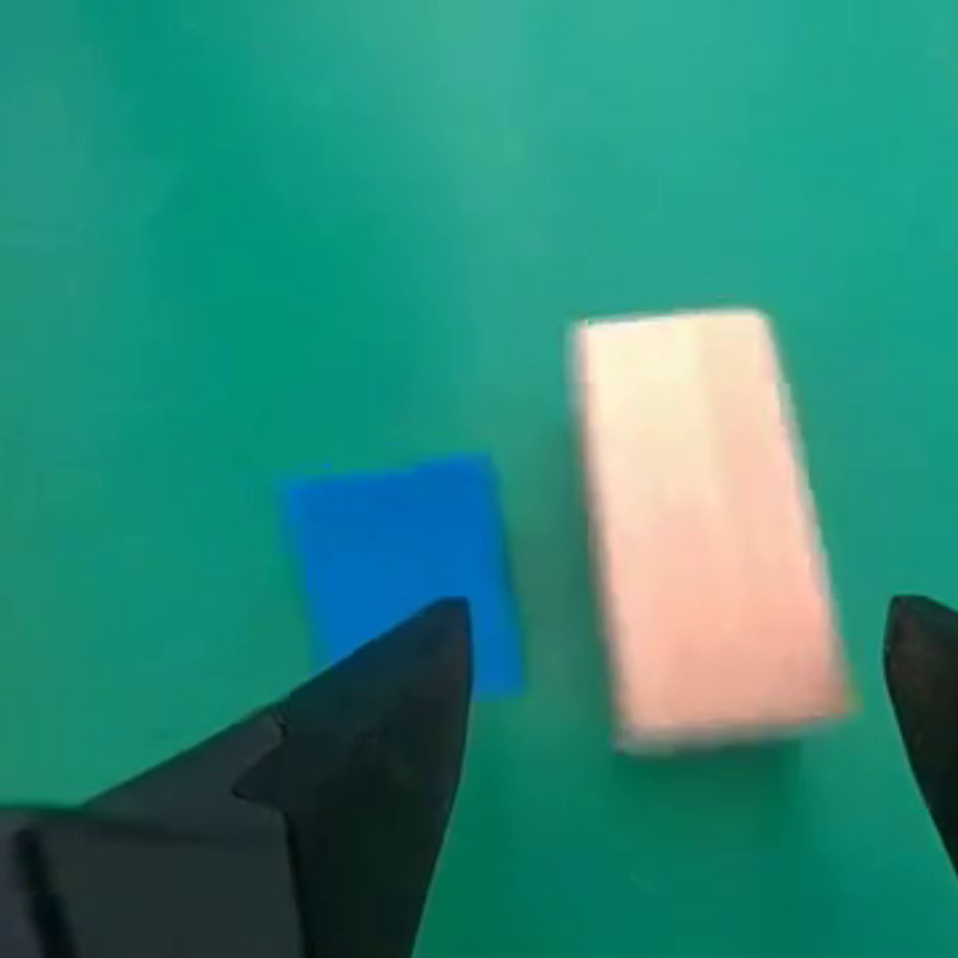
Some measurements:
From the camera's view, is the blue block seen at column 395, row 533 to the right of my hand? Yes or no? no
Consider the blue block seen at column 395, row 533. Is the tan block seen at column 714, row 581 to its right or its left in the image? right
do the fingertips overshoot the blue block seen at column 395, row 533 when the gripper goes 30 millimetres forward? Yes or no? yes
